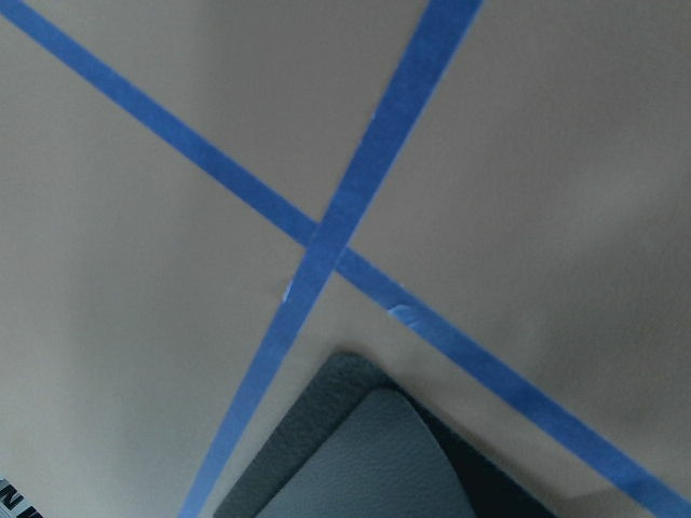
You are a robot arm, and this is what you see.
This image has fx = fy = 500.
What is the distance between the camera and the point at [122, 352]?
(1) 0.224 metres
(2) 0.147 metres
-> (1) 0.224 metres
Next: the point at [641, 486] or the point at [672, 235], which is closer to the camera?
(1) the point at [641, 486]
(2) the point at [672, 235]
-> (2) the point at [672, 235]
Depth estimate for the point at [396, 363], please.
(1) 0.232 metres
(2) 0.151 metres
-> (2) 0.151 metres
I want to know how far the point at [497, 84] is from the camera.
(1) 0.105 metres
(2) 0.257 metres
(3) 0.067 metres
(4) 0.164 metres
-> (1) 0.105 metres
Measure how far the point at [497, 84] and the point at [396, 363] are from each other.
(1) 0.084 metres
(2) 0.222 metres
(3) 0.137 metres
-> (1) 0.084 metres
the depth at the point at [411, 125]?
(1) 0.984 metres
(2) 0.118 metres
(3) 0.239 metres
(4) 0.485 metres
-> (2) 0.118 metres
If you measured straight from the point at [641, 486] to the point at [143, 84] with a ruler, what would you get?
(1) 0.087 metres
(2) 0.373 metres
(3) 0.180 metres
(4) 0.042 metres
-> (3) 0.180 metres
